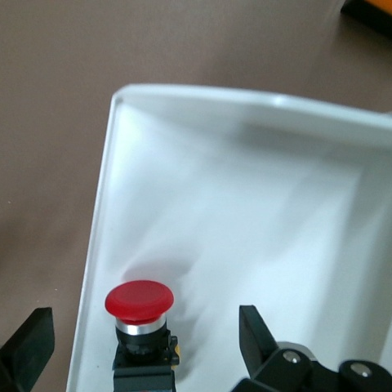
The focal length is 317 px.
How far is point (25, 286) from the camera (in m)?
0.355
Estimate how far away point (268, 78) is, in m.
0.328
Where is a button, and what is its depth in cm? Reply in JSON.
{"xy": [138, 301], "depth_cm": 18.2}
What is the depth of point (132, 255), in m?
0.200
